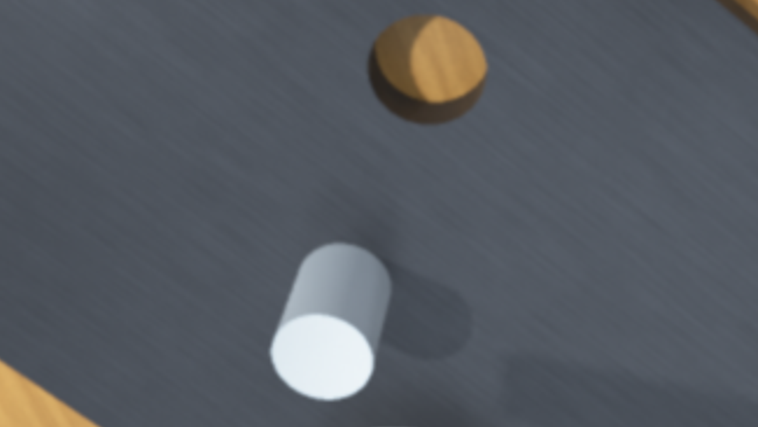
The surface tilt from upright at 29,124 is 90 degrees.
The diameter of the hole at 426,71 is 1.7 cm.
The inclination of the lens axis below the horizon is 59 degrees.
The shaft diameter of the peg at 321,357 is 1.5 cm.
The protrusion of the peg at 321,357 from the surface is 2.0 cm.
